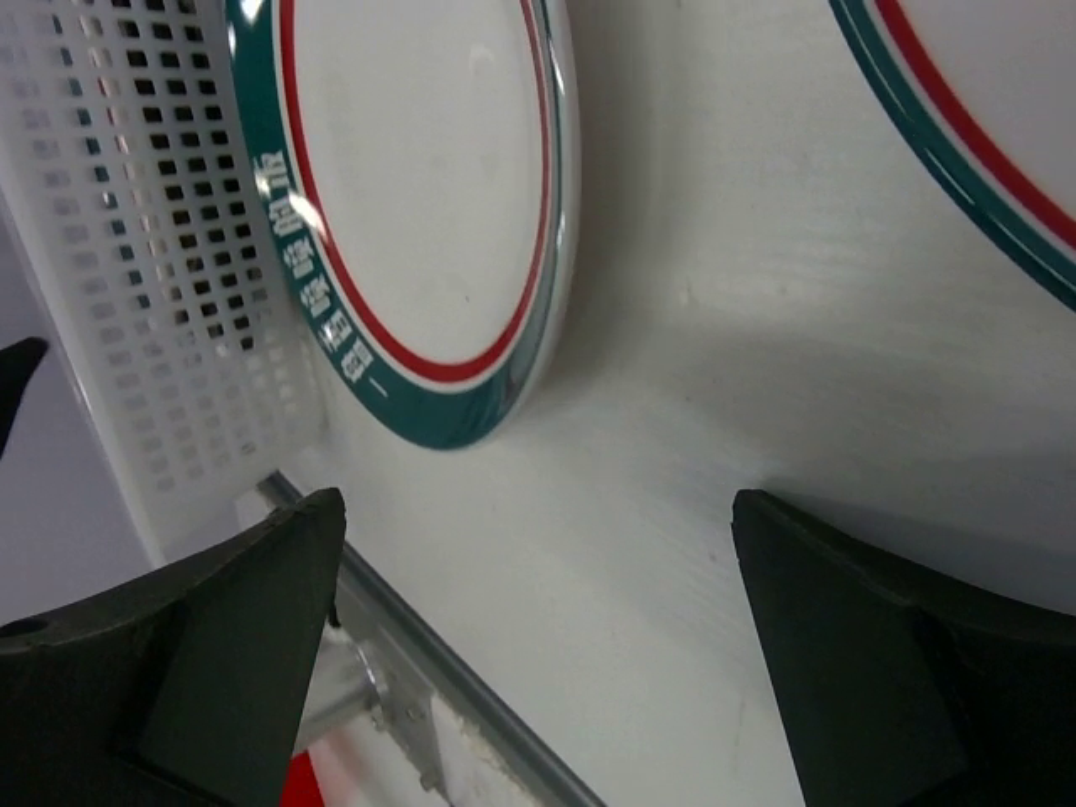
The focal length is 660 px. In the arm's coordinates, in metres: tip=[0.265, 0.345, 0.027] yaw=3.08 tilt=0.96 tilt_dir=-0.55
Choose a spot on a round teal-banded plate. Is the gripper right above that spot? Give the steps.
Round teal-banded plate: at (412, 125)
Where the gripper would land: (657, 456)
Gap right in the image ≈ -0.109 m
Gap up in the image ≈ 0.076 m
Image right, in the arm's axes = (cos(yaw), sin(yaw)) = (cos(3.08), sin(3.08)) = (-0.998, 0.062)
Image up, in the arm's axes = (-sin(yaw), cos(yaw)) = (-0.062, -0.998)
Move = gap right × image right + gap up × image up = -0.109 × (-0.998, 0.062) + 0.076 × (-0.062, -0.998) = (0.104, -0.083) m
Goal = tip + move = (0.265, 0.345) + (0.104, -0.083) = (0.369, 0.262) m
Distance to move = √(0.104² + (-0.083)²) = 0.133 m
Lined up (within 0.02 m)? 0.133 ≥ 0.02, so no
